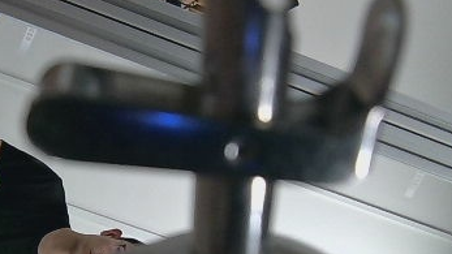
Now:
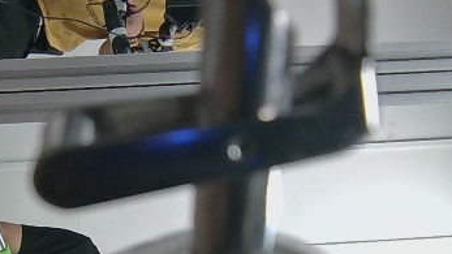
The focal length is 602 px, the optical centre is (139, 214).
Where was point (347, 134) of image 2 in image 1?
moved
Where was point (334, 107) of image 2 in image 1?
moved
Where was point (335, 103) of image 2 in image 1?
moved
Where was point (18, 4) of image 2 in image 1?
out of view
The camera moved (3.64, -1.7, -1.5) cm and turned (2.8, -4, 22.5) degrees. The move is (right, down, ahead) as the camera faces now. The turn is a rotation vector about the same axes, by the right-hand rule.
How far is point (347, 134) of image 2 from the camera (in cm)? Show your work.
Same point in image 1: it moved, so can't triangulate
Depth by eye ≈ 13.1 cm
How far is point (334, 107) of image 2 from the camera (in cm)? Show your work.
Same point in image 1: it moved, so can't triangulate
Depth by eye ≈ 12.9 cm
